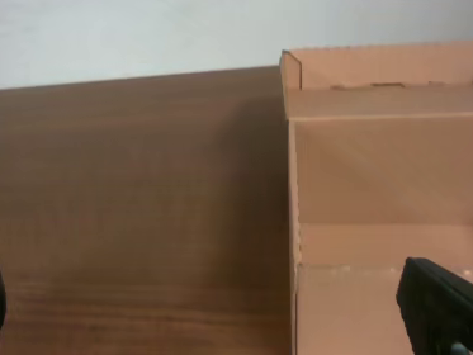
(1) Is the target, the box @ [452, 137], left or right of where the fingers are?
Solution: right
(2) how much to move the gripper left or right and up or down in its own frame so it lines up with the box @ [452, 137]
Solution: right 170 mm, down 54 mm
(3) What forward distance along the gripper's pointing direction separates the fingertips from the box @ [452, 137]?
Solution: approximately 183 mm
